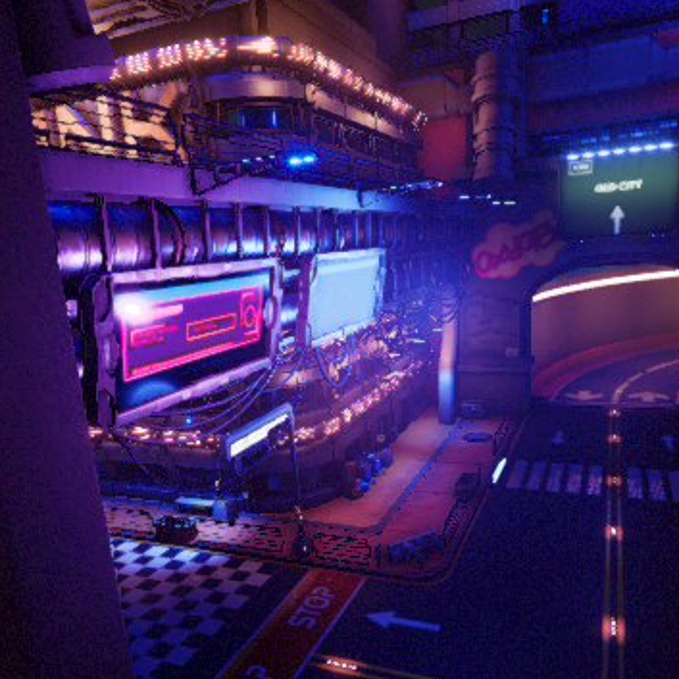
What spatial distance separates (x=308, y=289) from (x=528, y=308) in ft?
111

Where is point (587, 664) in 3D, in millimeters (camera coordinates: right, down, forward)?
(8212, 10779, 19270)

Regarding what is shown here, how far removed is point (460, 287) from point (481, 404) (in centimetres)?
918

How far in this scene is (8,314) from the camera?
29.4 feet

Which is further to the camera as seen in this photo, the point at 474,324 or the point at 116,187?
the point at 474,324

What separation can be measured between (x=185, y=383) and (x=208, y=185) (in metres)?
4.88

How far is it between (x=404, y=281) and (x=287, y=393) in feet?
28.2

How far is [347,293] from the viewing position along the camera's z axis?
76.2 feet

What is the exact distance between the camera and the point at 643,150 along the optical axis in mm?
41851

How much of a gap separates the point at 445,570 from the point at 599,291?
49.5 meters

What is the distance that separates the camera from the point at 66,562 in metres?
9.63

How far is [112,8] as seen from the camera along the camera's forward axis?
26570 millimetres

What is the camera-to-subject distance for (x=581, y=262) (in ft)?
155

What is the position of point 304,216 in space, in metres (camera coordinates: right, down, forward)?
(-1.17, -4.06, 21.59)

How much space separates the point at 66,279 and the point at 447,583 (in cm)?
1961

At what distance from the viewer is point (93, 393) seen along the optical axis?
11.8 meters

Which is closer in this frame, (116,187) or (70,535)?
(70,535)

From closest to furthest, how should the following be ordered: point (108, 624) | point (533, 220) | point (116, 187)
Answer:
1. point (108, 624)
2. point (116, 187)
3. point (533, 220)

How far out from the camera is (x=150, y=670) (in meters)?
20.5

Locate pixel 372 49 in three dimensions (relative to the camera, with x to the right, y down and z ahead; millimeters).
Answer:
(2339, -20177, 46103)

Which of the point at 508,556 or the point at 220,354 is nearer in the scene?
the point at 220,354

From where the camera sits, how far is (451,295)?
4718 cm

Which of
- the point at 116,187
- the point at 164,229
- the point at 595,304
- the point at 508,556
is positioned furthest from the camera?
the point at 595,304
